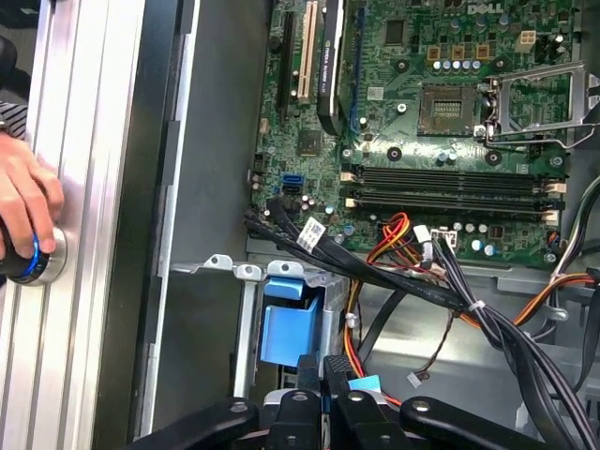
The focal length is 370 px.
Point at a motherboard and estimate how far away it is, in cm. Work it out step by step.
Location: (400, 107)
Endpoints: (262, 109), (568, 136)
Apparent size = √((568 - 262)² + (136 - 109)²) = 307 px
True size ≈ 23.8 cm
Depth = focal length × true size / apparent size = 370 × 23.8 / 307 = 28.7 cm
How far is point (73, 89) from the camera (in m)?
0.408
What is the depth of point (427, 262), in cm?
23.8
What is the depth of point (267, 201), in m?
0.288
